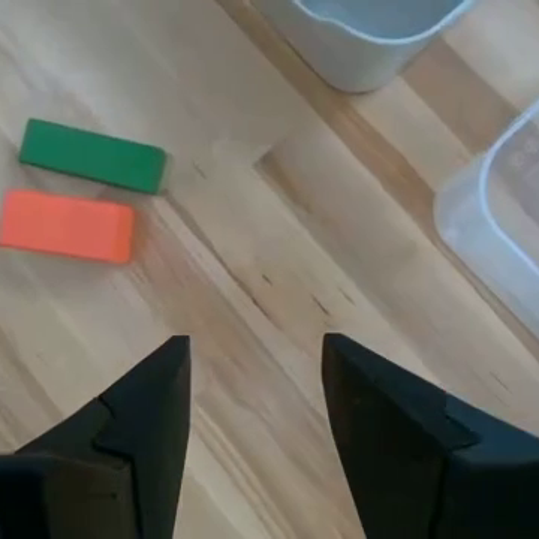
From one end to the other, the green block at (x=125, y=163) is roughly 77 mm.
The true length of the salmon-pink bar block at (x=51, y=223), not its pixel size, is 66 mm.
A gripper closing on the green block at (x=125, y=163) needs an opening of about 23 mm.
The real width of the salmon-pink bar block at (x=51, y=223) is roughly 28 mm.
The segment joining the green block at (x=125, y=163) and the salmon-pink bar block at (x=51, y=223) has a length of 49 mm.
